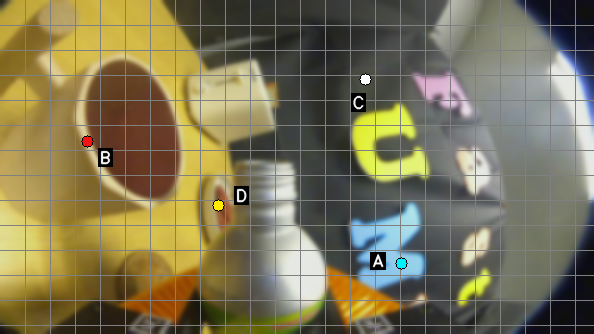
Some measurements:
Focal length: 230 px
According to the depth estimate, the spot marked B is 4.8 cm from the camera.
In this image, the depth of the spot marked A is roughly 70.3 cm.
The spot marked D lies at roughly 35.6 cm from the camera.
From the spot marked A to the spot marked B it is 90.0 cm.
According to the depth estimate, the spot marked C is 87.9 cm from the camera.
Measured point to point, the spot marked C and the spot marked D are 84.5 cm apart.
